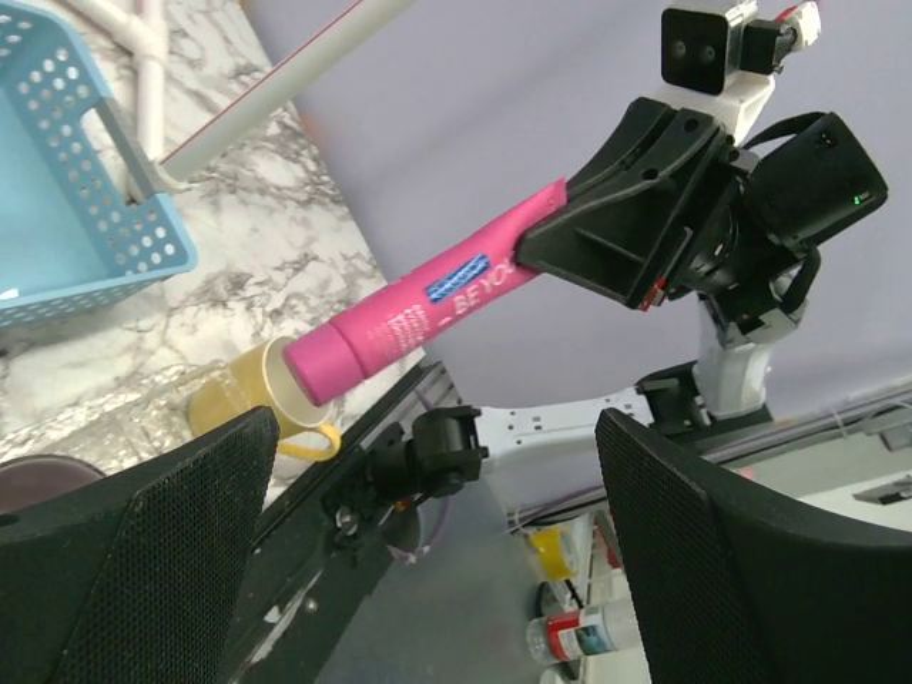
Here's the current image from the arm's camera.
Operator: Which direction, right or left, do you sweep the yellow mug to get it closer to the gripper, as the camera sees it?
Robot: right
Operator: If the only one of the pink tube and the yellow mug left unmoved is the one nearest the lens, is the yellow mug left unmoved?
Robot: no
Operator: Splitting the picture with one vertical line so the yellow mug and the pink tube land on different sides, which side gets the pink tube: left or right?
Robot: right
